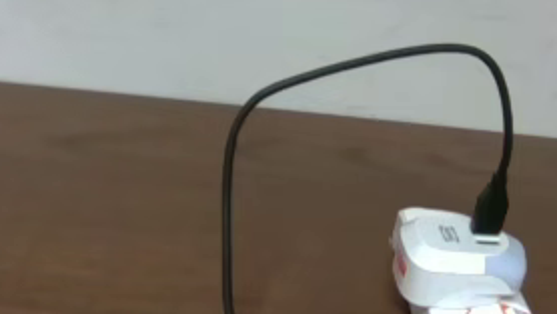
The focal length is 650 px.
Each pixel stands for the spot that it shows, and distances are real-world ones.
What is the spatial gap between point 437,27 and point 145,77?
10.54 inches

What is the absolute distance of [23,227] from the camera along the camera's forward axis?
16.47 inches

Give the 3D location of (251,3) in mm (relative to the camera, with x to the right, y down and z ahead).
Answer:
(-21, -132, 582)

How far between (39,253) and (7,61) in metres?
0.269

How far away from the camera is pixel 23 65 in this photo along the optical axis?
0.606 m

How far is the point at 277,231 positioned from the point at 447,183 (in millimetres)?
161

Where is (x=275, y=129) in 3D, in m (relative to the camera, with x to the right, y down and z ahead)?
(-0.001, -0.024, 0.581)

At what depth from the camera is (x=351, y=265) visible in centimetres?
40.5

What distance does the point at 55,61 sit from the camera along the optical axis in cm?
60.4

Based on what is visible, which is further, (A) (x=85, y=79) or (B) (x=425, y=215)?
(A) (x=85, y=79)

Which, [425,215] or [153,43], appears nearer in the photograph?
[425,215]

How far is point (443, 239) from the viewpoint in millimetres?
359

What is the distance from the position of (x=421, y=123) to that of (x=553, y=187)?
0.477 ft

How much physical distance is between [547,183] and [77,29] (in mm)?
428

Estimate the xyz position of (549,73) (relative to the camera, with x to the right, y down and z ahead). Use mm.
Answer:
(260, -81, 608)

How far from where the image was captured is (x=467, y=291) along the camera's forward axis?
0.341 meters

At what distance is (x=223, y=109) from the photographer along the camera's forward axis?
0.609 meters

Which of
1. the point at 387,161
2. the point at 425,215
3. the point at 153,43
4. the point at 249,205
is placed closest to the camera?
the point at 425,215

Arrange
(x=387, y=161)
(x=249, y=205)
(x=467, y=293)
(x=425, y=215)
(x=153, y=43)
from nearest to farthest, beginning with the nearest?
(x=467, y=293) < (x=425, y=215) < (x=249, y=205) < (x=387, y=161) < (x=153, y=43)

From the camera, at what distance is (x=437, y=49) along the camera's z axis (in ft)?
1.915

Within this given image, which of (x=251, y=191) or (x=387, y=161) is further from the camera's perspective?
(x=387, y=161)

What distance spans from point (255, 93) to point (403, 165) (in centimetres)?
16.2

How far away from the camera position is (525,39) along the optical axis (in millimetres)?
594
